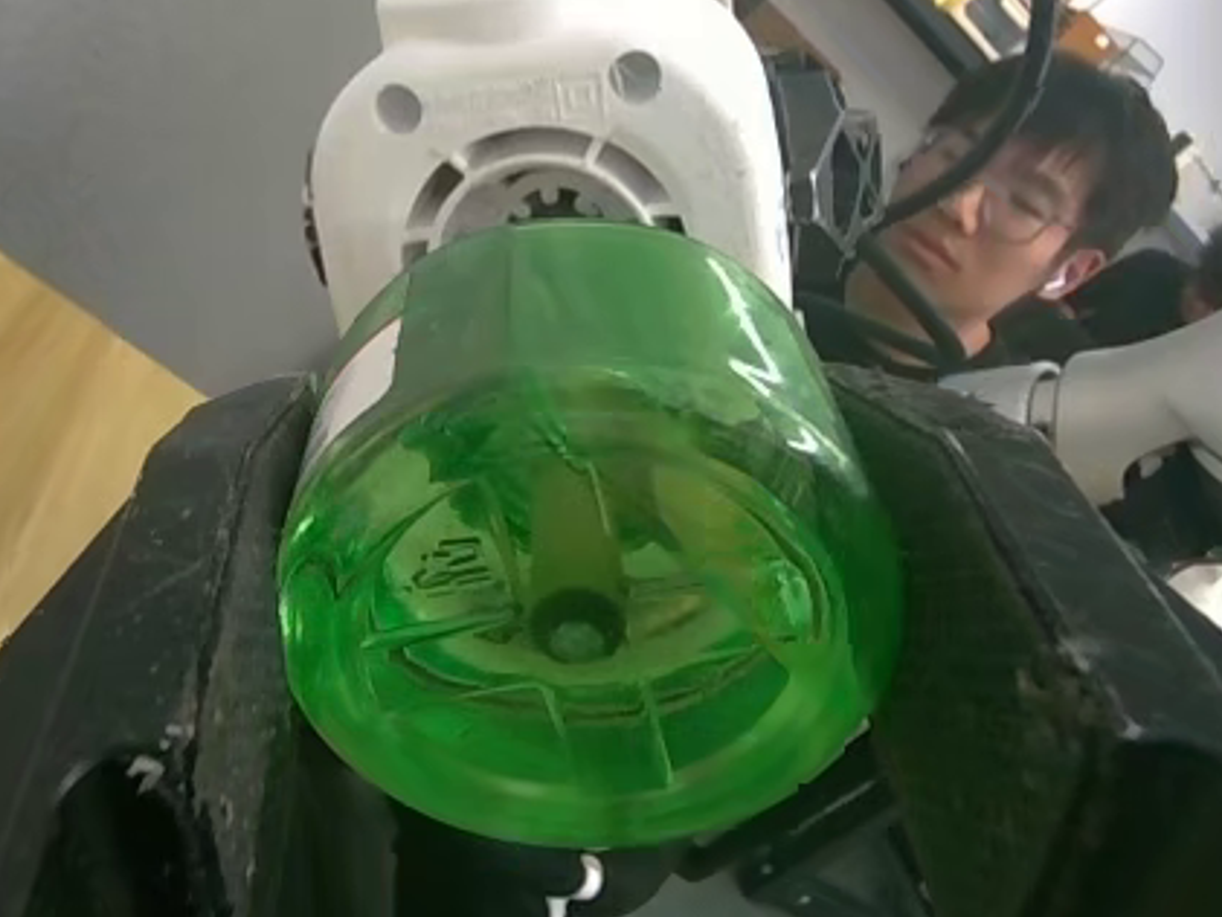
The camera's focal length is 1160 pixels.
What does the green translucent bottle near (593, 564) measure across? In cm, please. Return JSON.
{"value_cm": 4.0}
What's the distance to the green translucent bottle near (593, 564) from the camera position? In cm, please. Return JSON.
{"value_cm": 7.9}
